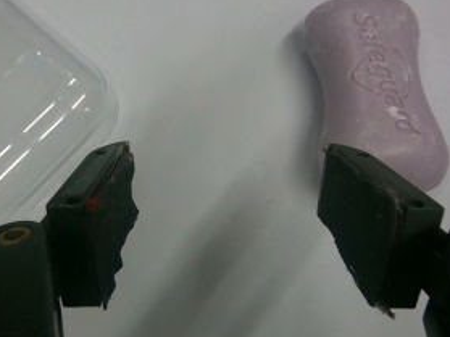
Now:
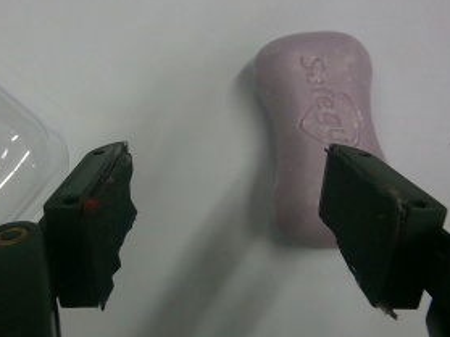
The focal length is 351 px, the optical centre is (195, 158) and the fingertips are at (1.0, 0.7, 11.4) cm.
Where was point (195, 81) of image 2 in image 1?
[244, 41]
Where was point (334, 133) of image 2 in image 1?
[385, 83]
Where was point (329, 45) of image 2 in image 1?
[382, 5]
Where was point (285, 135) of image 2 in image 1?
[336, 86]
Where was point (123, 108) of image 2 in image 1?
[172, 65]
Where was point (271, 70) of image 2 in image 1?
[323, 26]
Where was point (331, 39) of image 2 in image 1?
[383, 0]
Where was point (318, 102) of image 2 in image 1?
[370, 55]
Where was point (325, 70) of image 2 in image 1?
[377, 26]
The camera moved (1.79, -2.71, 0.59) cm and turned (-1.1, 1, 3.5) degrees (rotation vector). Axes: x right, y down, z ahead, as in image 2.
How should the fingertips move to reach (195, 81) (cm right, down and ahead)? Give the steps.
In image 1: (244, 41)
Lens distortion: small
With the camera's turn undone = (244, 41) rotated by (1.1, -1, -3.5) degrees = (231, 31)
Disparity in y = 31 - 81 = -50 px
Pixels from centre = 31 - 158 = -127 px
Depth = (focal length * move down - pixels from centre * move ahead) / disparity = (351 * (-2.71) - (-127) * 0.59) / (-50) = (-951.21 - (-74.93)) / (-50) = -876.28 / (-50) = 17.5 cm
Right of the camera = (x - centre x) * depth / focal length = (195 - 195) * 17.5 / 351 = 0.0 cm
Down from the camera = (y - centre y) * depth / focal length = (81 - 158) * 17.5 / 351 = -3.8 cm
From the fingertips = (right, down, depth) - fingertips = (0.0, -3.8, 17.5) - (1.0, 0.7, 11.4) = (-1.0, -4.5, 6.1) cm
Would closing now pinch that exact spot? no
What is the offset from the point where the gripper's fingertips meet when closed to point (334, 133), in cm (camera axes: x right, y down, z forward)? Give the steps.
In image 1: (385, 83)
Lens distortion: small
With the camera's turn undone = (385, 83) rotated by (1.1, -1, -3.5) degrees = (373, 65)
Disparity in y = 65 - 133 = -68 px
Pixels from centre = 65 - 158 = -93 px
Depth = (focal length * move down - pixels from centre * move ahead) / disparity = (351 * (-2.71) - (-93) * 0.59) / (-68) = (-951.21 - (-54.87)) / (-68) = -896.34 / (-68) = 13.2 cm
Right of the camera = (x - centre x) * depth / focal length = (334 - 195) * 13.2 / 351 = 5.2 cm
Down from the camera = (y - centre y) * depth / focal length = (133 - 158) * 13.2 / 351 = -0.9 cm
From the fingertips = (right, down, depth) - fingertips = (5.2, -0.9, 13.2) - (1.0, 0.7, 11.4) = (4.2, -1.6, 1.8) cm
Would closing now pinch that exact spot? no
